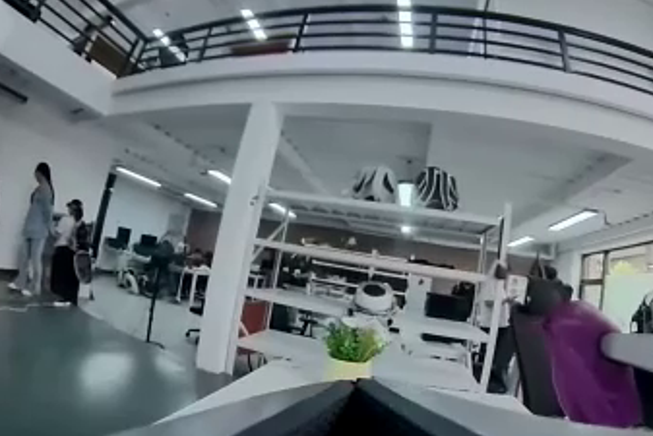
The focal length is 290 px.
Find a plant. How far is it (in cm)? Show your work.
Position in the image: (351, 343)
Endpoints: (325, 338), (380, 349)
Apparent span = sqrt((380 - 325)^2 + (349 - 338)^2) = 56 px
Real span ≈ 13.8 cm
Distance from the camera = focal length * real span / apparent span = 290 * 13.8 / 56 = 71.5 cm
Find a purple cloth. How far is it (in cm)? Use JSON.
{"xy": [597, 392], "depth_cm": 19.3}
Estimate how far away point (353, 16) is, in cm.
274.5
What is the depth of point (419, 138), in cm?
319.6
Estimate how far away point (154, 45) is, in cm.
337.9
